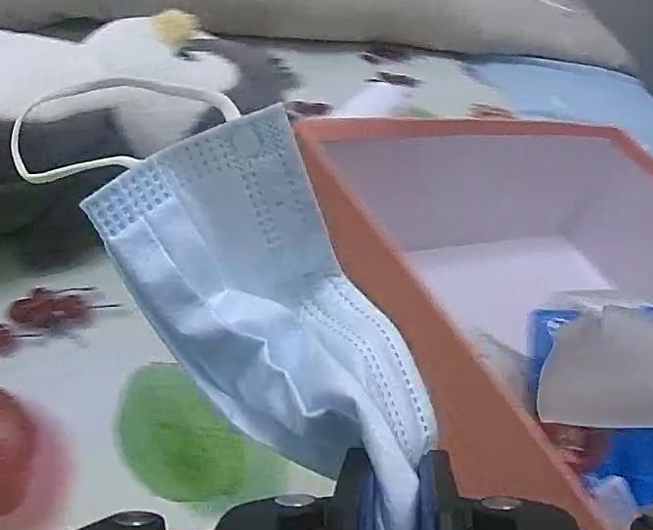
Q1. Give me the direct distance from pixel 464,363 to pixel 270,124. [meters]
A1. I'd say 0.178 meters.

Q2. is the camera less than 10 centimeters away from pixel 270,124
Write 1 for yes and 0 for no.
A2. 0

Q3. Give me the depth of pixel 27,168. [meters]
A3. Its depth is about 0.388 meters.

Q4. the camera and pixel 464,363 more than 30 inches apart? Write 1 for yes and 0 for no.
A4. 0

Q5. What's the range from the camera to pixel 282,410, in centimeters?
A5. That's 16.0 centimeters.

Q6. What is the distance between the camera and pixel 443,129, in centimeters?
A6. 48.0 centimeters.

